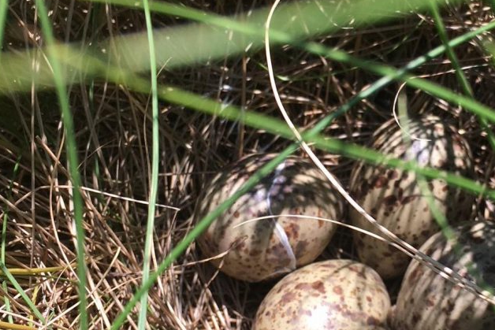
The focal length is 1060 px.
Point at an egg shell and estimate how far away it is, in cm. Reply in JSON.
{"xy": [407, 190], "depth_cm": 29.9}
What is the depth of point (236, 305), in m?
0.324
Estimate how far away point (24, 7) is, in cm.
28.0
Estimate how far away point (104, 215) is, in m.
0.301
